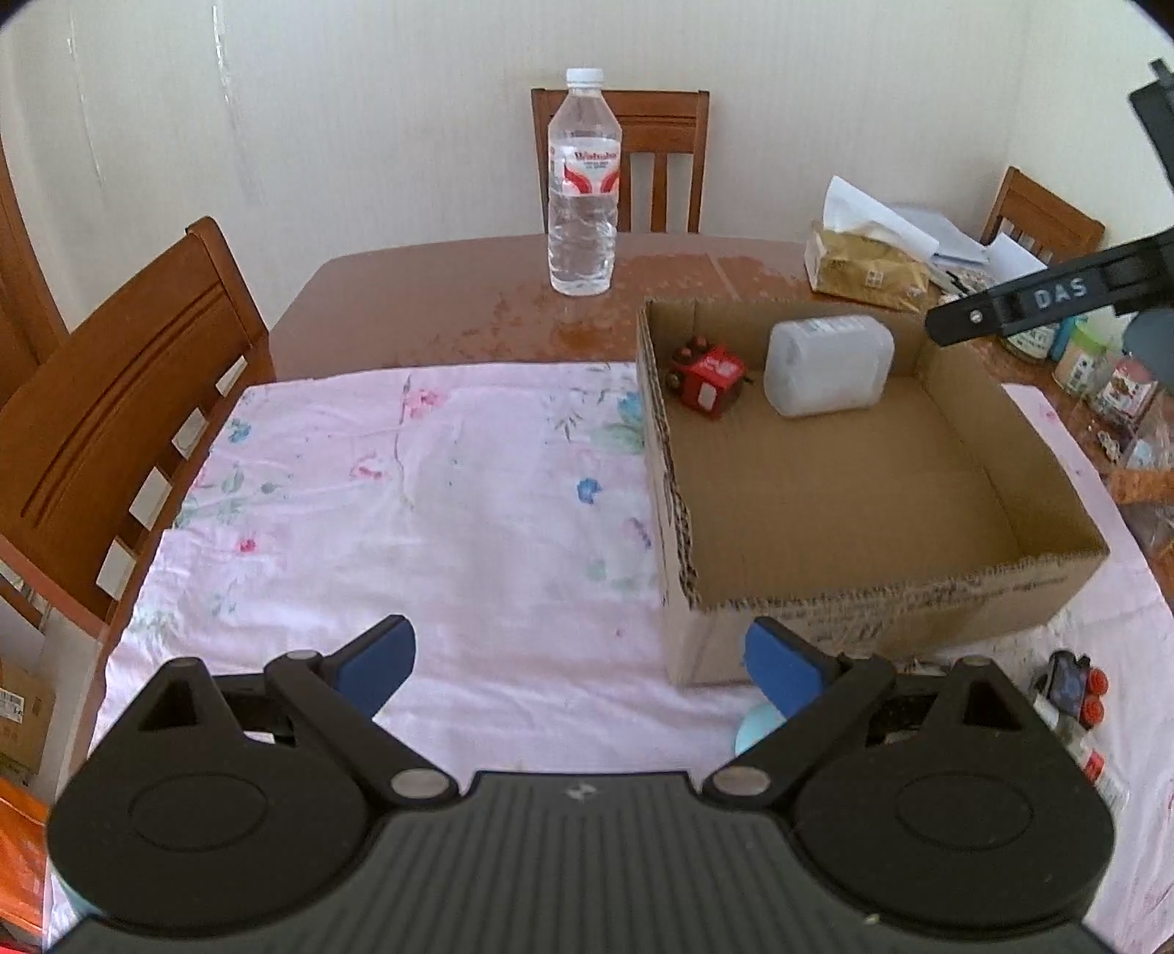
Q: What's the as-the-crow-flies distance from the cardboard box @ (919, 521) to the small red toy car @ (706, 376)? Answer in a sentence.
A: The small red toy car @ (706, 376) lies at a distance from the cardboard box @ (919, 521) of about 16.5 cm.
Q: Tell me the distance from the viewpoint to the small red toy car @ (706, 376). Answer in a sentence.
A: The camera is separated from the small red toy car @ (706, 376) by 33.8 cm.
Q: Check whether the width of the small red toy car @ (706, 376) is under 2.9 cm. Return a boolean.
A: False
